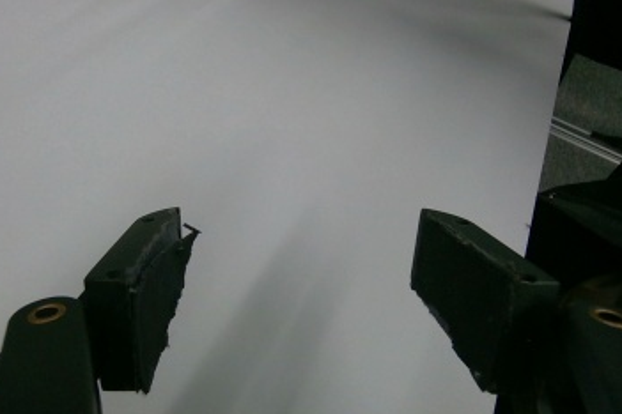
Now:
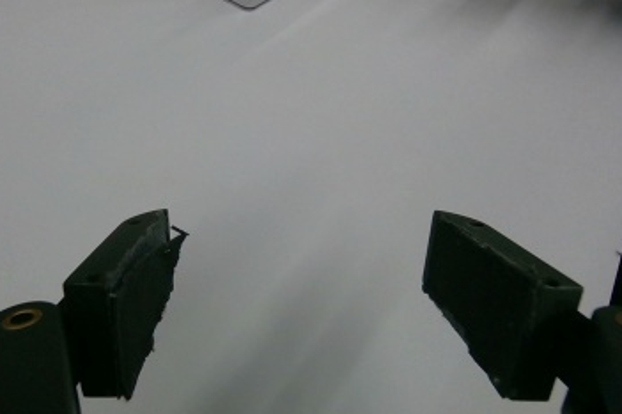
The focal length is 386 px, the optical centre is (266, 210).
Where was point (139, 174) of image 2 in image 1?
[45, 176]
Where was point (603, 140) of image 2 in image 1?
[513, 114]
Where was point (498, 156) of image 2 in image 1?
[421, 135]
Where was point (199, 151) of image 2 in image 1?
[114, 146]
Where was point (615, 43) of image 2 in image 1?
[521, 20]
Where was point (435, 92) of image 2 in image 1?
[359, 72]
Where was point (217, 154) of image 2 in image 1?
[134, 149]
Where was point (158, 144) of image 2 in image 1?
[67, 141]
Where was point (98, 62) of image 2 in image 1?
out of view
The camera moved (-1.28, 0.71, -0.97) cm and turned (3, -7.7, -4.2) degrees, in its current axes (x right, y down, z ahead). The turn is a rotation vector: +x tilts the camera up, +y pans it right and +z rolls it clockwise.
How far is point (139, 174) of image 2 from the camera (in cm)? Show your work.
Same point in image 1: (45, 176)
Lens distortion: small
Corrected for the turn = (45, 176) rotated by (-3, 7.7, 4.2) degrees = (112, 185)
Disparity in x = 112 − 139 = -27 px
Pixels from centre = 112 − 266 = -154 px
Depth = (focal length × move right − pixels from centre × move ahead) / disparity = (386 × (-1.28) − (-154) × (-0.97)) / (-27) = (-494.08 − 149.38) / (-27) = -643.46 / (-27) = 23.8 cm
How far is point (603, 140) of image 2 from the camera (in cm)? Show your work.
Same point in image 1: (513, 114)
Lens distortion: small
Corrected for the turn = (513, 114) rotated by (-3, 7.7, 4.2) degrees = (597, 148)
Disparity in y = 148 − 140 = 8 px, too small to triangulate
Depth ≈ 26.6 cm
